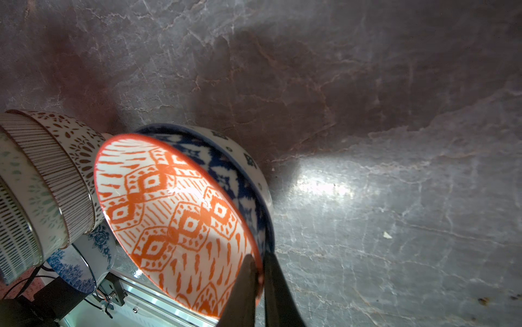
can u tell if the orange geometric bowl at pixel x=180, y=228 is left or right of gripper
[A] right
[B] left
B
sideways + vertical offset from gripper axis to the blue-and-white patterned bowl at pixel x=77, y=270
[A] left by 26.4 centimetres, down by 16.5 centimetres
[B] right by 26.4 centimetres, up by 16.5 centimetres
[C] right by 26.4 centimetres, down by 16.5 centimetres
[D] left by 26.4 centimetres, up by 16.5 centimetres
A
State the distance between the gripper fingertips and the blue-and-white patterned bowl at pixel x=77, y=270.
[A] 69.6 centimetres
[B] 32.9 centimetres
B
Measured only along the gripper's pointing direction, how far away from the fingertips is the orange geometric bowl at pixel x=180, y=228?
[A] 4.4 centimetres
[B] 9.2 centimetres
A
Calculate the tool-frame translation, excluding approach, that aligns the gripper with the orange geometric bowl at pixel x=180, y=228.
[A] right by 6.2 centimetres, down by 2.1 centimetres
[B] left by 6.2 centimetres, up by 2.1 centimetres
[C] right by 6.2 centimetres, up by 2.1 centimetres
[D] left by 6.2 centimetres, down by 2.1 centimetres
D
